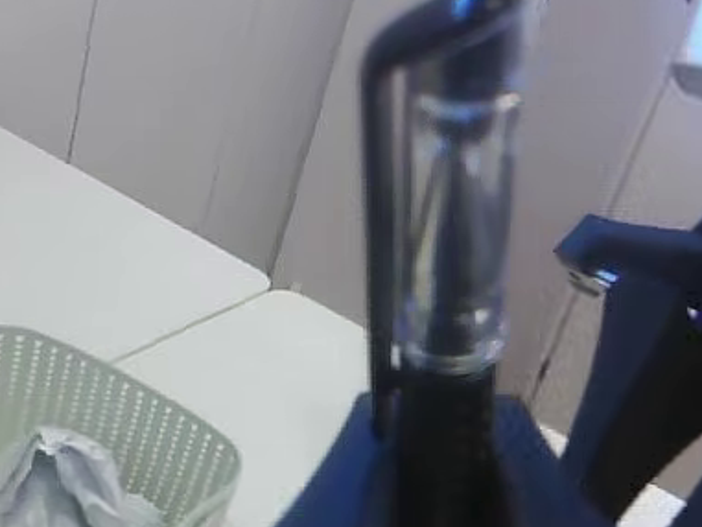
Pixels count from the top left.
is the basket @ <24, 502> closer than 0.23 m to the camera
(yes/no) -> No.
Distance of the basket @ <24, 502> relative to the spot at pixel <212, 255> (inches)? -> Best guess: 18.2 in.
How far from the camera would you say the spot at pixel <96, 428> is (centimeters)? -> About 61.9 cm.
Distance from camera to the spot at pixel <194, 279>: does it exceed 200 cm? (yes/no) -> No.
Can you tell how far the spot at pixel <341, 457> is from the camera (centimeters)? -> Approximately 10.0 cm.
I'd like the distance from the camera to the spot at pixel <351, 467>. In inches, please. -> About 3.9 in from the camera.
